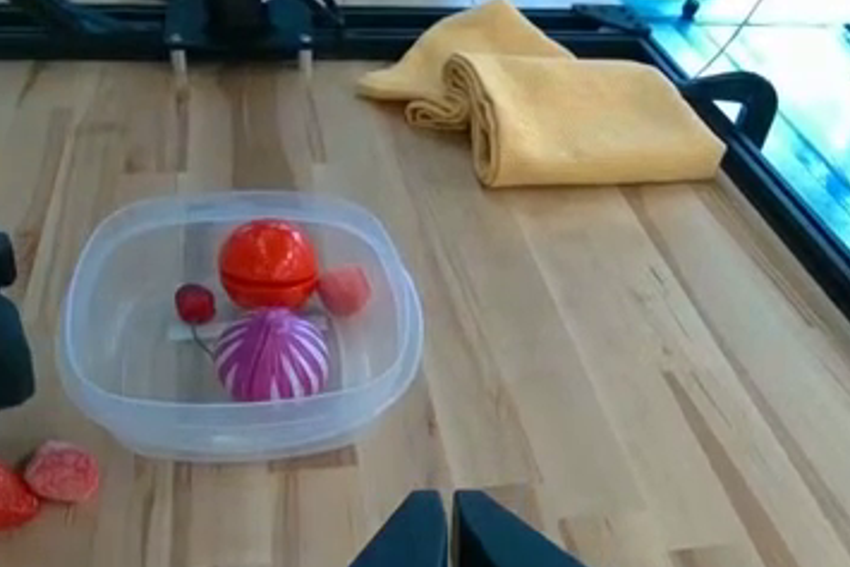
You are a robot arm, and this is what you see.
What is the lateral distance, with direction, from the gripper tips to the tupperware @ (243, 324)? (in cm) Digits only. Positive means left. +8
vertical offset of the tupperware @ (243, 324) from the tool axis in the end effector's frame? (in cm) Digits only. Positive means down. +5
